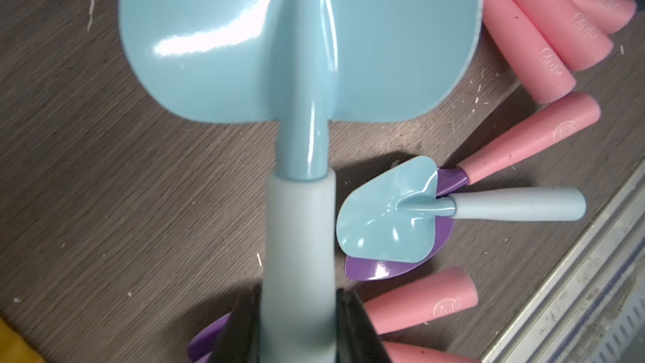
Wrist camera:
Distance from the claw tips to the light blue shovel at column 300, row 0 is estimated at 8.5 centimetres.
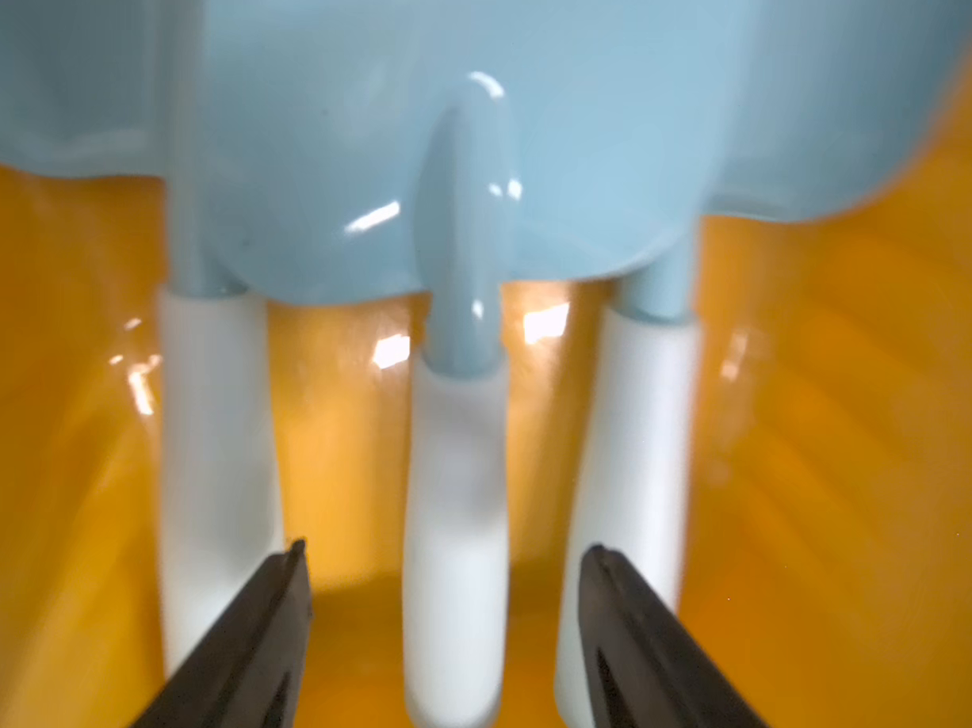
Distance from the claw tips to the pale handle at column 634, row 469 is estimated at 4.1 centimetres.
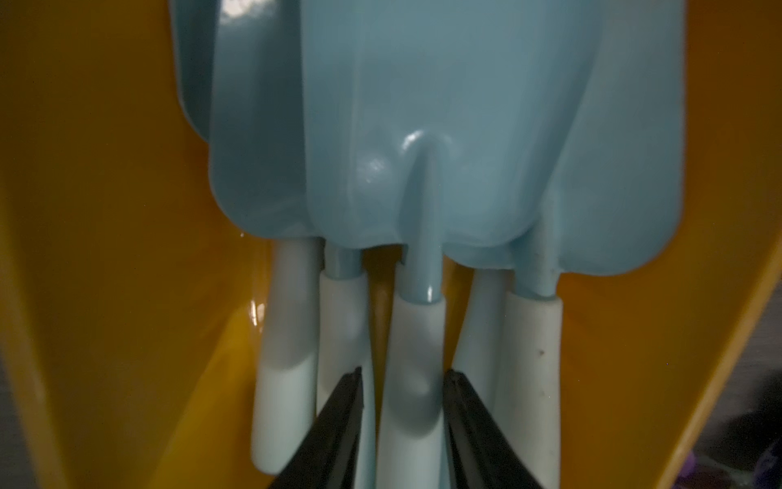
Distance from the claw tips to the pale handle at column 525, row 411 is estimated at 4.2 centimetres.
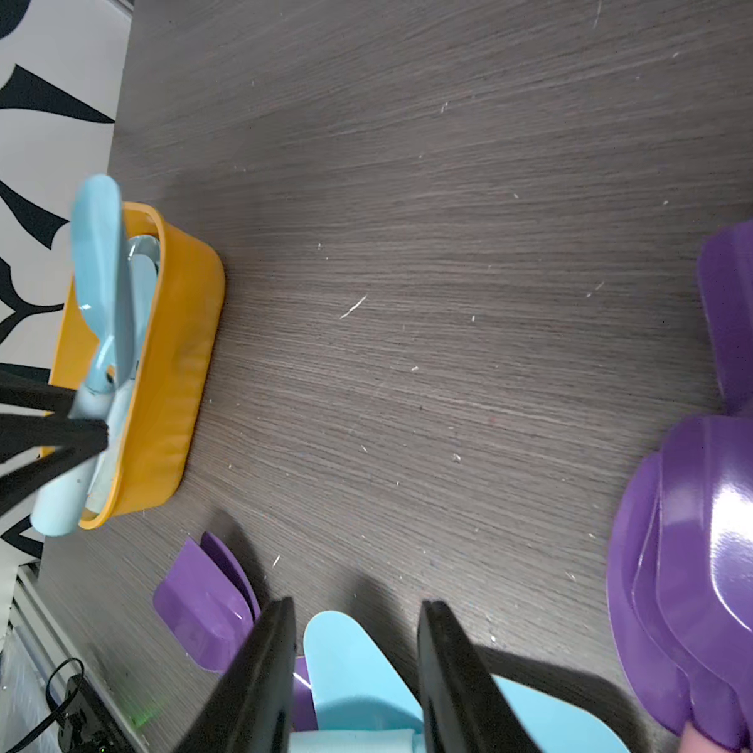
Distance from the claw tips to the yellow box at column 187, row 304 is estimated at 28.2 centimetres.
